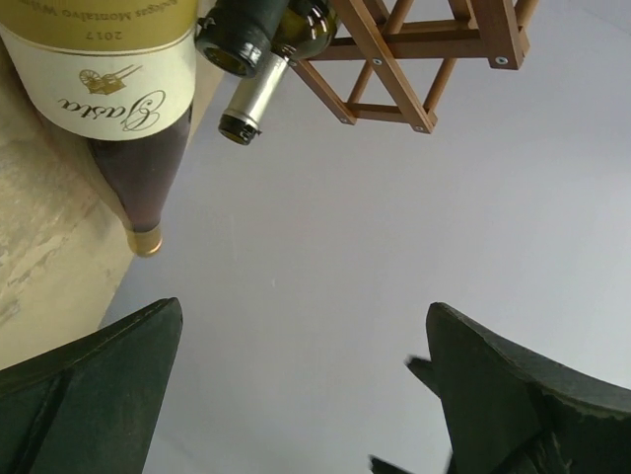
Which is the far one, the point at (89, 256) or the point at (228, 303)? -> point at (228, 303)
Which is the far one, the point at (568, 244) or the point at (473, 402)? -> point at (568, 244)
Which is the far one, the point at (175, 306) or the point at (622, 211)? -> point at (622, 211)
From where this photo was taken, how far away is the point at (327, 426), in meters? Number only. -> 0.589
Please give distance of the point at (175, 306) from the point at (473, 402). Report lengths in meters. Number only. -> 0.098
